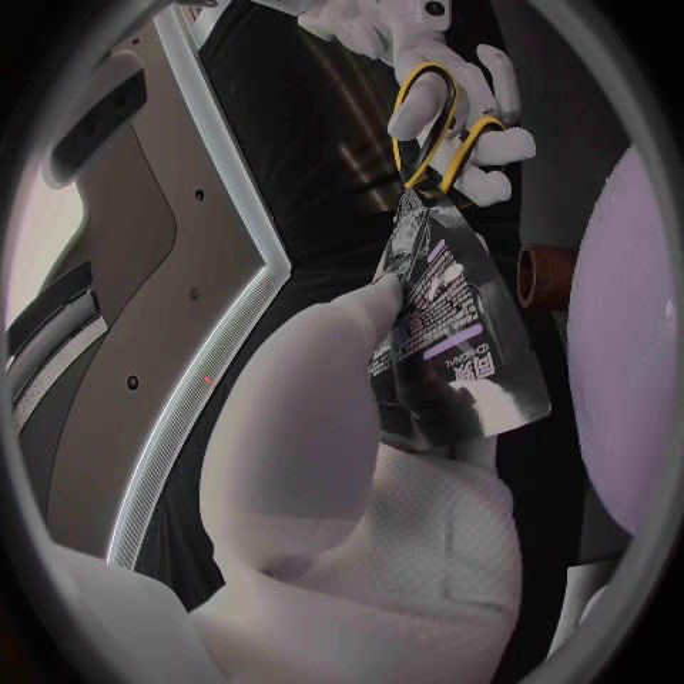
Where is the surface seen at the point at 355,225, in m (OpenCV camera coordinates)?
(0.074, -0.588, 1.123)

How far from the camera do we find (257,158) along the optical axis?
93.7 centimetres

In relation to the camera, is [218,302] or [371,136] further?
[218,302]

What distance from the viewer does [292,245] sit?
1.384 m

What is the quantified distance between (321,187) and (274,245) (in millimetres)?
525

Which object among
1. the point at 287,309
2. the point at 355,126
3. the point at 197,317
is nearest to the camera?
the point at 355,126

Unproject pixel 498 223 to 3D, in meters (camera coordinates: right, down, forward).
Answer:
(0.830, -0.517, 0.762)

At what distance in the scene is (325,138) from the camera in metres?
0.784

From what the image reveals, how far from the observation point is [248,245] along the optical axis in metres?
1.194

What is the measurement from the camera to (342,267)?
127.3cm

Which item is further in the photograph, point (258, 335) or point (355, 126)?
point (258, 335)

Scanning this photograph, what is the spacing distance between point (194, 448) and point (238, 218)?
3.921 ft

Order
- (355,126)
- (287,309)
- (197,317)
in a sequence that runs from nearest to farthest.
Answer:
(355,126) → (197,317) → (287,309)

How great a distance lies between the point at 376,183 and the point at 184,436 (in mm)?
1655

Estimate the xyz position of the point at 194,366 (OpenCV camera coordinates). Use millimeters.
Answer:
(-922, 119, 980)

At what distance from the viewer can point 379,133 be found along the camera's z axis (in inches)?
28.02

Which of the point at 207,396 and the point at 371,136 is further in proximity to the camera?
the point at 207,396

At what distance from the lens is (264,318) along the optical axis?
1.340 meters

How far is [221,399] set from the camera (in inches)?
39.93

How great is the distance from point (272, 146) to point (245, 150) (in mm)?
231

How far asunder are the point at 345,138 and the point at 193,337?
1248mm

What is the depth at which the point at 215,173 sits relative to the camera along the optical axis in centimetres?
89.0

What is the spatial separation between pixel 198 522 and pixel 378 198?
1624mm
